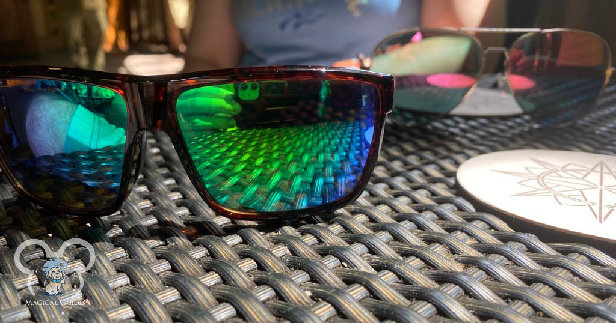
Q1. For a two-finger grasp, how wide is the pink mirrored lens located at (558, 74)?
1) 3 centimetres
2) 5 centimetres
A1. 2

Q2. Tell me how long the green mirrored lens located at (280, 141) is, end to end.
1) 6 centimetres
2) 9 centimetres
3) 4 centimetres
A2. 1

Q3. need distance the green mirrored lens located at (280, 141) to the pink mirrored lens located at (558, 74)
1) 5 centimetres
2) 18 centimetres
3) 12 centimetres
4) 8 centimetres
A3. 2

